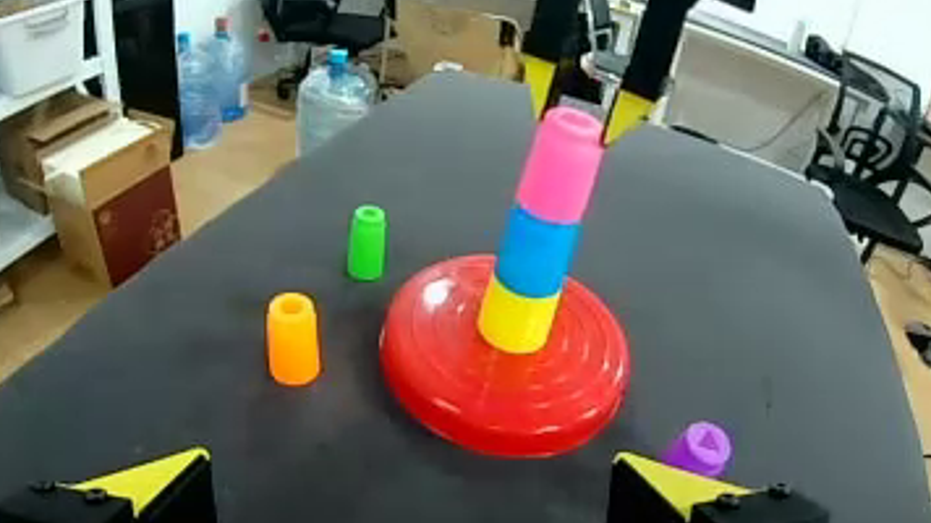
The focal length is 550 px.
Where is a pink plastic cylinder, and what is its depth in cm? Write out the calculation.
Position in the image: (563, 160)
Edge pixels: (545, 217), (580, 113)
Apparent size = √((580 - 545)² + (217 - 113)²) = 110 px
Actual size ≈ 6.0 cm
Depth = focal length × actual size / apparent size = 550 × 6.0 / 110 = 30.0 cm
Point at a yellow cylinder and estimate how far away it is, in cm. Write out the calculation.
Position in the image: (516, 322)
Edge pixels: (483, 309), (549, 325)
Apparent size = √((549 - 483)² + (325 - 309)²) = 68 px
Actual size ≈ 4.3 cm
Depth = focal length × actual size / apparent size = 550 × 4.3 / 68 = 34.8 cm
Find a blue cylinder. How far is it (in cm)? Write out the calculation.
Position in the image: (534, 257)
Edge pixels: (499, 246), (567, 264)
Apparent size = √((567 - 499)² + (264 - 246)²) = 70 px
Actual size ≈ 4.2 cm
Depth = focal length × actual size / apparent size = 550 × 4.2 / 70 = 33.0 cm
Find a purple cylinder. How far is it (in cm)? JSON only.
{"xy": [702, 448], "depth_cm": 28.1}
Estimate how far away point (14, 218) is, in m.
1.379
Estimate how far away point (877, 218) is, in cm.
164.8
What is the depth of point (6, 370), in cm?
114.6
